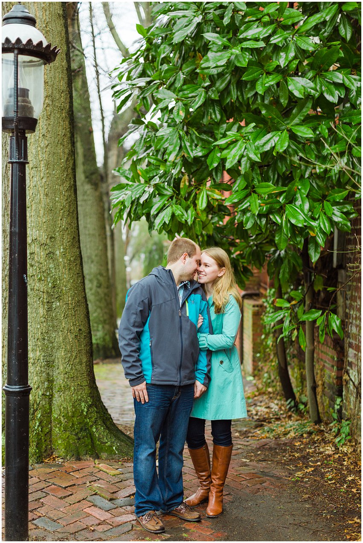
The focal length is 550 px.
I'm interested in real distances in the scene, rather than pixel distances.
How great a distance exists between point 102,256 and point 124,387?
3.86 m

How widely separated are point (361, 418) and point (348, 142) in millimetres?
2470

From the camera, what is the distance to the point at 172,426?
154 inches

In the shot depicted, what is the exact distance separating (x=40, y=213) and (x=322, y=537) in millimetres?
3356

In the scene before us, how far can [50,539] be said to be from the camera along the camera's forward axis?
3.51 meters

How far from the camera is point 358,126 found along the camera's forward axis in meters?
4.23

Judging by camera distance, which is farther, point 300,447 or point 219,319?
point 300,447

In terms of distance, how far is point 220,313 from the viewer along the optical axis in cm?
404

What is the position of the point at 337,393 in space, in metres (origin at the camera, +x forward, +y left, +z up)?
(5.70, -1.62, -1.28)

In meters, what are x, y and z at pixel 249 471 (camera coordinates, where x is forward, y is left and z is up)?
(4.98, -0.62, -1.83)

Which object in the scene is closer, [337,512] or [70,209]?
[337,512]

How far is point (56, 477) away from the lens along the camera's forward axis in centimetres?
438

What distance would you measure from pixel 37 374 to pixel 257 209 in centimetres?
239

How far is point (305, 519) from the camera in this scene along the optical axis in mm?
3957

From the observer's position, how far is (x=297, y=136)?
169 inches

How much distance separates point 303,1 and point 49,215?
2813mm

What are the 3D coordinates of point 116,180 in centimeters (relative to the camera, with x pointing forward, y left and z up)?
(1747, 207, 290)

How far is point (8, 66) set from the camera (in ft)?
10.9

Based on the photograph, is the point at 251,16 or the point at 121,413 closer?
the point at 251,16

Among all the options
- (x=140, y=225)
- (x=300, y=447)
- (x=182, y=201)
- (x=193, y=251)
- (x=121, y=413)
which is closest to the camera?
(x=193, y=251)

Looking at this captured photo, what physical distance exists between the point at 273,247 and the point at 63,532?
135 inches

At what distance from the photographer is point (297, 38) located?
4027 mm

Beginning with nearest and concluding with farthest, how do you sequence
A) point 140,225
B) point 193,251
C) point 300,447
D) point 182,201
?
point 193,251 < point 182,201 < point 300,447 < point 140,225
